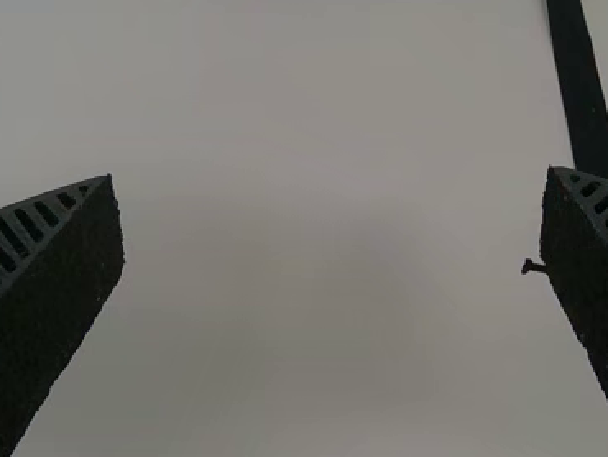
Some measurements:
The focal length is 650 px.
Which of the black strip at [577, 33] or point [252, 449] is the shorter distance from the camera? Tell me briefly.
The nearer one is point [252, 449].
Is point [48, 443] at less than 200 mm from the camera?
no
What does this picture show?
A plain, pale grey surface seen between two dark gripper fingers, with a black strip at the upper right.
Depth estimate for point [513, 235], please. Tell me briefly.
About 314 mm.
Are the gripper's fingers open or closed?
Open
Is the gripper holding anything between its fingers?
No, there is nothing held between the fingers.
